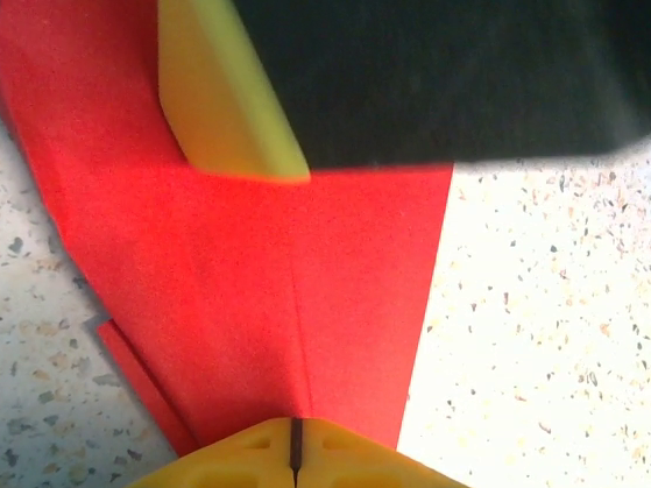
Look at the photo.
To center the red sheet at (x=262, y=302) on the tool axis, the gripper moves 7 mm left and 25 mm up.
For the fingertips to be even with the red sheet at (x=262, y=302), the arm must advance 15 mm.
